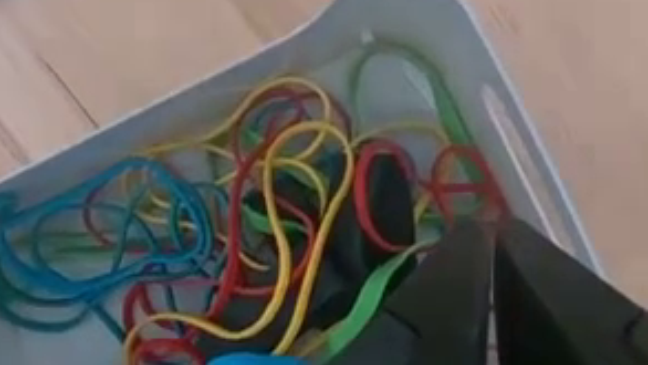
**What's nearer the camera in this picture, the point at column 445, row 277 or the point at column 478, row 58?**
the point at column 445, row 277

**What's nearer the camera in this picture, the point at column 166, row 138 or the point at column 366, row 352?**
the point at column 366, row 352

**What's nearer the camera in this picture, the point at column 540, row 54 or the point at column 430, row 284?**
the point at column 430, row 284

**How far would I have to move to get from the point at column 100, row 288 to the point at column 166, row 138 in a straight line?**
61mm

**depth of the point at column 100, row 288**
269mm

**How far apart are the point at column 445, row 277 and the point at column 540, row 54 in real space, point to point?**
197mm

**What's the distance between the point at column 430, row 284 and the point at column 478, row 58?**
125mm

